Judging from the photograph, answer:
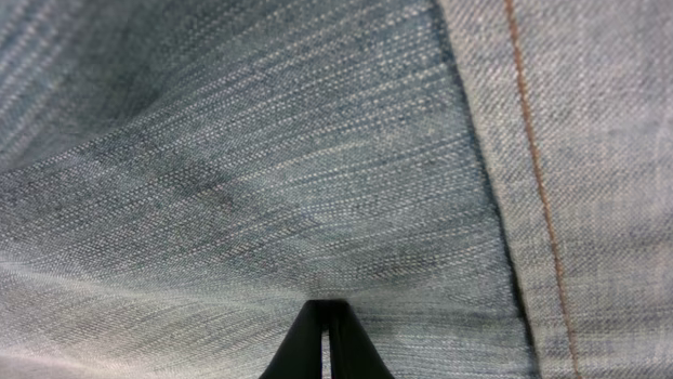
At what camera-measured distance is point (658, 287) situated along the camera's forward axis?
0.077m

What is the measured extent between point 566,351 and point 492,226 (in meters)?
0.046

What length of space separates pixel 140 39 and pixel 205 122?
18 millimetres

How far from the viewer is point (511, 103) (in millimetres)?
61

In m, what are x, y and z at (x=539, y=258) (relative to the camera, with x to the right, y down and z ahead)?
(0.046, 0.015, 0.079)

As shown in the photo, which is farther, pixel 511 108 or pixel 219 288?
pixel 219 288

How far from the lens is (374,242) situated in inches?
3.22

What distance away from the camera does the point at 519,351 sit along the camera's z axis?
94mm

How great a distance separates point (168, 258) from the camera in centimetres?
9.4

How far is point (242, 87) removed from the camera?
0.066 meters

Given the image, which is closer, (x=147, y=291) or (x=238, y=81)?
(x=238, y=81)

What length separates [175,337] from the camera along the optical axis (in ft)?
0.373

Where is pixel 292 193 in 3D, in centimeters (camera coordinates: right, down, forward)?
(-1.0, 0.1, 7.7)

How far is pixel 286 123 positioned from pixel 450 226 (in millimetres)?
42

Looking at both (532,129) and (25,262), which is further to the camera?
(25,262)

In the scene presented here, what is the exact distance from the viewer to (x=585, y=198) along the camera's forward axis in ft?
0.228

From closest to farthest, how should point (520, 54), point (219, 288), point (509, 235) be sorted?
1. point (520, 54)
2. point (509, 235)
3. point (219, 288)

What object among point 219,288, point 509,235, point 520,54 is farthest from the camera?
point 219,288

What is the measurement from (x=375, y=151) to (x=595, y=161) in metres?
0.040

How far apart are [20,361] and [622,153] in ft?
0.681

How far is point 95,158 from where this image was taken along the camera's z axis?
0.079m

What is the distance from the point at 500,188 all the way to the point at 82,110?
8.9 centimetres

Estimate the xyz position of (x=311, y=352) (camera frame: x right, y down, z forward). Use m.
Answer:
(-0.005, 0.031, 0.066)
